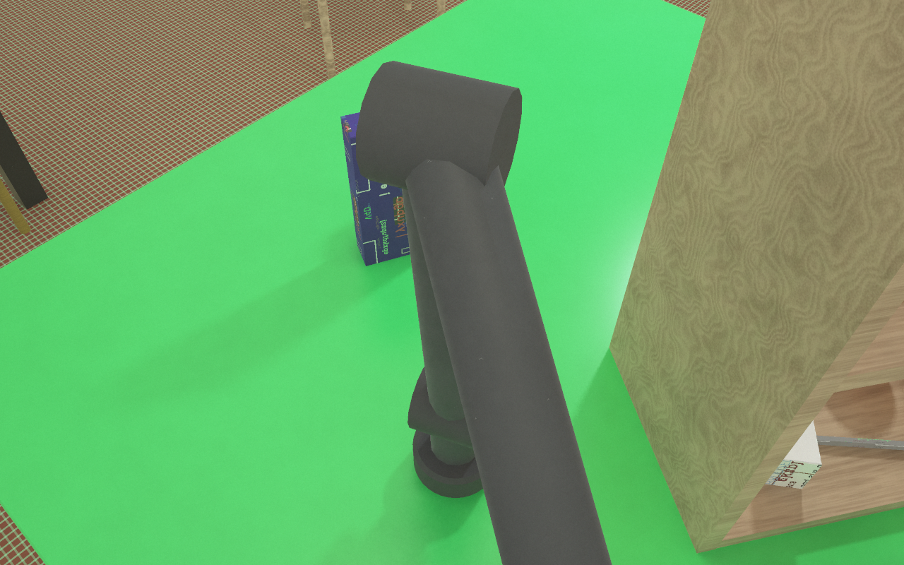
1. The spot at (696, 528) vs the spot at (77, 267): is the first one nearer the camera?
Yes.
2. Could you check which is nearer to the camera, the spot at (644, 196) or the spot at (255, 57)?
The spot at (644, 196).
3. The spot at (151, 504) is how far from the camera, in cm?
66.0 cm.
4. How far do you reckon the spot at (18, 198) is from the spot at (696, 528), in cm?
205.2 cm.
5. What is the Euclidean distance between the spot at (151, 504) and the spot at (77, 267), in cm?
32.1 cm.
